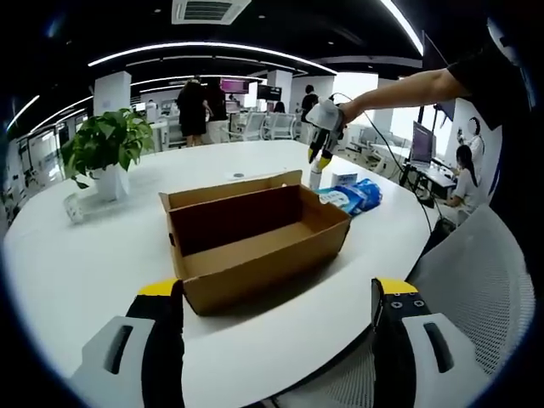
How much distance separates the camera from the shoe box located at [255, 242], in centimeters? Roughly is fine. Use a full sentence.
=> The range from the camera to the shoe box located at [255, 242] is 36 cm.
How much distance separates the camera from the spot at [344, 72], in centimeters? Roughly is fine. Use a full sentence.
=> The range from the camera to the spot at [344, 72] is 455 cm.
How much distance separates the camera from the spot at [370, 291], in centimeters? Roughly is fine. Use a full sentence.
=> The range from the camera to the spot at [370, 291] is 26 cm.
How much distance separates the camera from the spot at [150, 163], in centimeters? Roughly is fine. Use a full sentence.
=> The range from the camera to the spot at [150, 163] is 73 cm.
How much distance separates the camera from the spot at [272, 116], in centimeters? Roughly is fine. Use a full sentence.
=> The range from the camera to the spot at [272, 116] is 301 cm.
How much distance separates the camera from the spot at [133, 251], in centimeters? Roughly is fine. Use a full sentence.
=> The range from the camera to the spot at [133, 251] is 28 cm.
